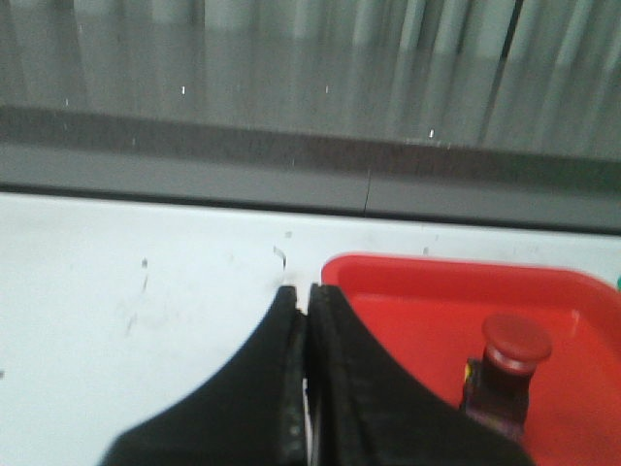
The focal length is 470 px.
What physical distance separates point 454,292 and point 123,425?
11.03 inches

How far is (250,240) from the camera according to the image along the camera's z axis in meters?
0.487

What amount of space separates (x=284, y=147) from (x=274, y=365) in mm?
436

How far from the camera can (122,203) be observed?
1.742 feet

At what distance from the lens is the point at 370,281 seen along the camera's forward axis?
0.416 m

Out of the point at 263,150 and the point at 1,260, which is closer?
the point at 1,260

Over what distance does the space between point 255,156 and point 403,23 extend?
0.727m

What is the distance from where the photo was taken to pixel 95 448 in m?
0.271

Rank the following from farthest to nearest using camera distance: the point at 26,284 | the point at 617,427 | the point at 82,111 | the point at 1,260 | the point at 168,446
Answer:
1. the point at 82,111
2. the point at 1,260
3. the point at 26,284
4. the point at 617,427
5. the point at 168,446

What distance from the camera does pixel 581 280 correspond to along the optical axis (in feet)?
1.402

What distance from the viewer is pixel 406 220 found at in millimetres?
565

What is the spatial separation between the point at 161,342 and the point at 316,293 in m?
0.267

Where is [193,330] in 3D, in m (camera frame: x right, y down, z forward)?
(-0.089, 0.090, 0.363)

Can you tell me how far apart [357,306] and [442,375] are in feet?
0.295

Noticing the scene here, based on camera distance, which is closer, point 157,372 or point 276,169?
point 157,372

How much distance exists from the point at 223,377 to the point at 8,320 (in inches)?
13.82

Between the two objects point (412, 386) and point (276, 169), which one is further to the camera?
point (276, 169)

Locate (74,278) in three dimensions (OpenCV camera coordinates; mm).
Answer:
(-200, 56, 405)

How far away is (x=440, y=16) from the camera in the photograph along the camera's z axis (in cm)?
108.5

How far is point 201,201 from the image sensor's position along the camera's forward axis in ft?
1.786

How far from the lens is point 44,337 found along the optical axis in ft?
1.123

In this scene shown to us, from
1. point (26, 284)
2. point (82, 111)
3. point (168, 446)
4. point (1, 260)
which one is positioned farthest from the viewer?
point (82, 111)

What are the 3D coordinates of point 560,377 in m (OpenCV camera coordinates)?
(0.184, 0.122, 0.355)
